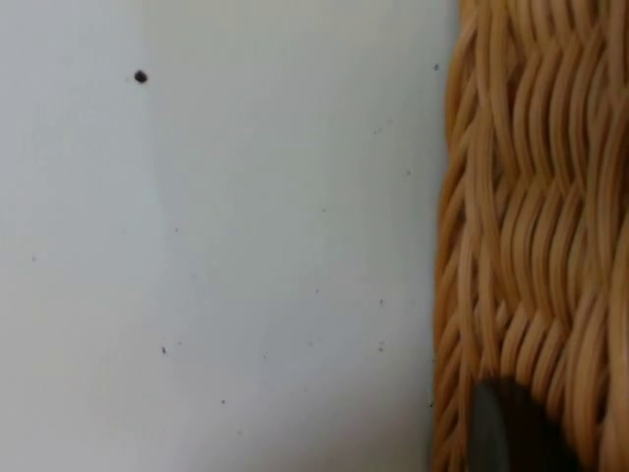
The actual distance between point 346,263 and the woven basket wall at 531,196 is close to 0.04 m.
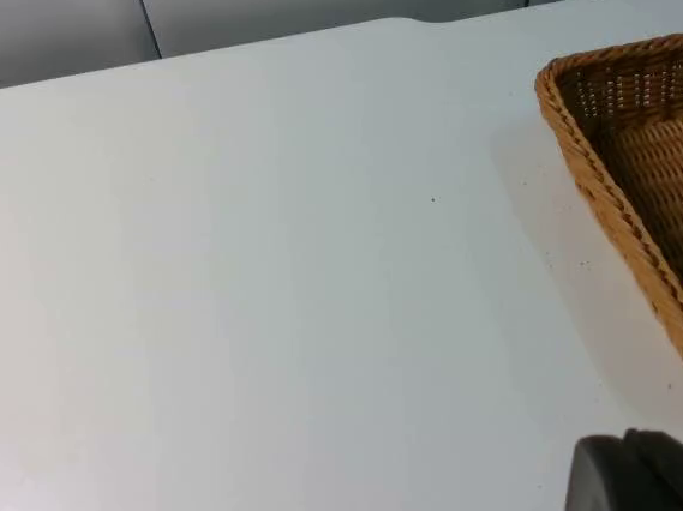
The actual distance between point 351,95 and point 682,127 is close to 0.28 m.
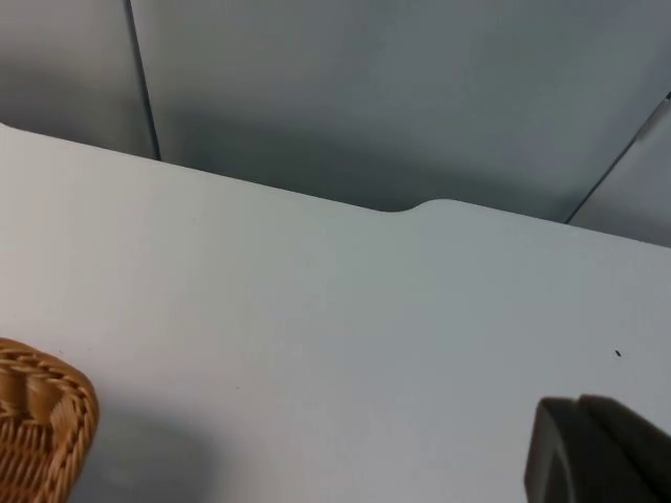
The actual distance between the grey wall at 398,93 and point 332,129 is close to 0.08 m.
